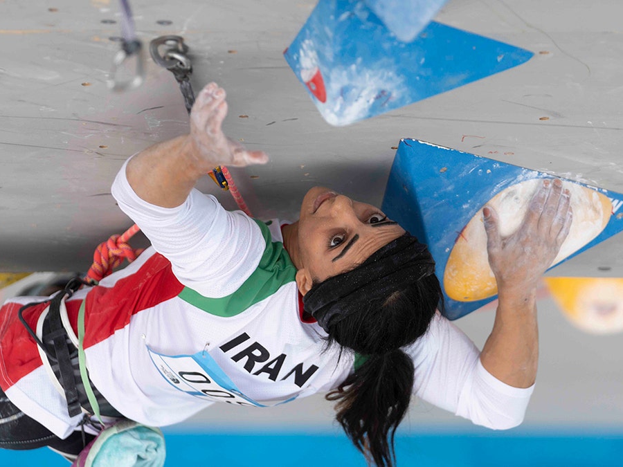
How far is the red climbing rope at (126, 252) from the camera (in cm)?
422.6
